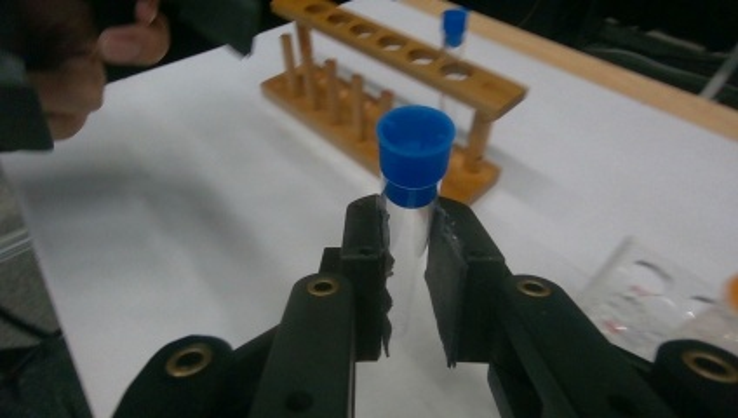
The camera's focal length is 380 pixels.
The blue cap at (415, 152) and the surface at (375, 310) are 0.034 m apart.
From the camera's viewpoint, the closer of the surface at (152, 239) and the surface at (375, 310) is the surface at (375, 310).
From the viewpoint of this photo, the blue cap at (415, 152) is 0.064 m away.
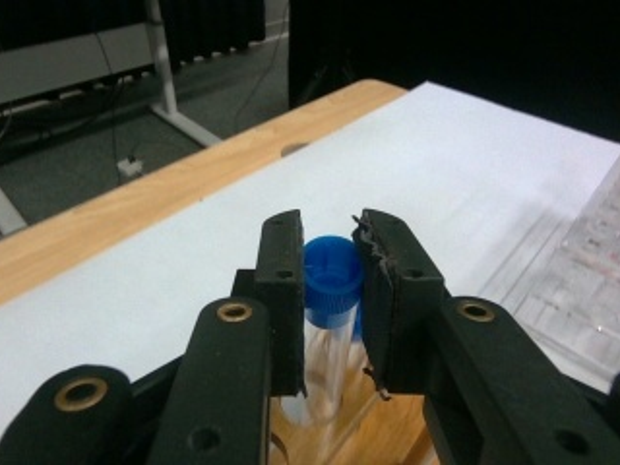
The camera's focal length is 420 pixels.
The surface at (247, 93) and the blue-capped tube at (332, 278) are 2.059 m apart.
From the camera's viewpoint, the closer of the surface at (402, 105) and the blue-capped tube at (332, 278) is the blue-capped tube at (332, 278).
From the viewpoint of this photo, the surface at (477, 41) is 1.009 m away.
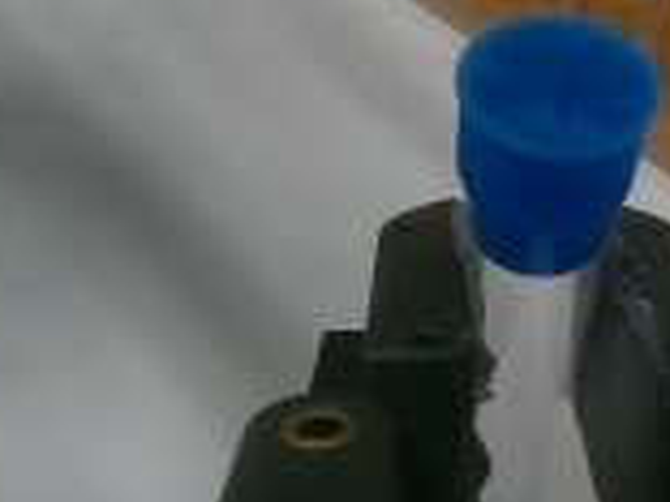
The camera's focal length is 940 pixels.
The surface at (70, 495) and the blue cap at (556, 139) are 0.188 m apart.
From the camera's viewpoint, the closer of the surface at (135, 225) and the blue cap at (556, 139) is the blue cap at (556, 139).
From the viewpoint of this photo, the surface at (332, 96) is 0.298 m away.
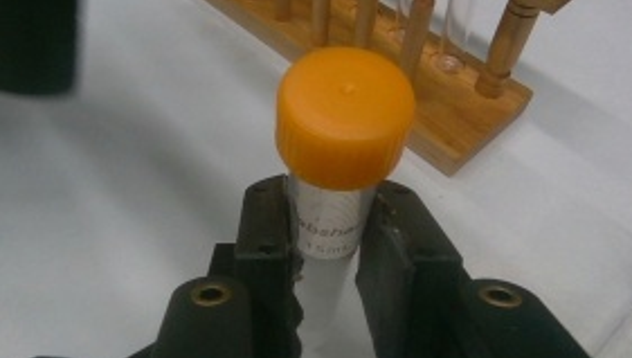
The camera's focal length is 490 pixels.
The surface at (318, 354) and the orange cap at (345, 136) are 0.152 m apart.
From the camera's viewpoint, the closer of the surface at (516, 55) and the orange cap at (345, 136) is the orange cap at (345, 136).
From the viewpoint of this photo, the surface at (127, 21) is 0.309 m away.
